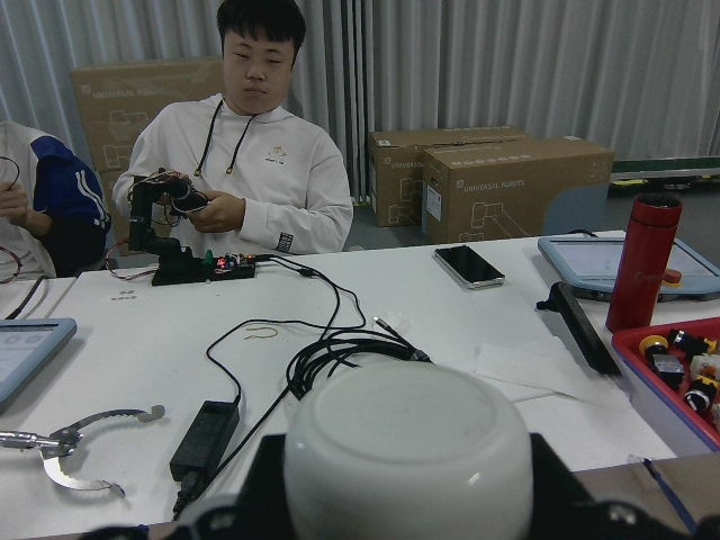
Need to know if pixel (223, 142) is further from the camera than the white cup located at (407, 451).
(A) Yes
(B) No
(A) Yes
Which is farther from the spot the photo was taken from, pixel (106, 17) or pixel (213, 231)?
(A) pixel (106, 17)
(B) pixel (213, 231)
(A) pixel (106, 17)
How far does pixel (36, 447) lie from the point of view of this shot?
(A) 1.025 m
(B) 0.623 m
(B) 0.623 m
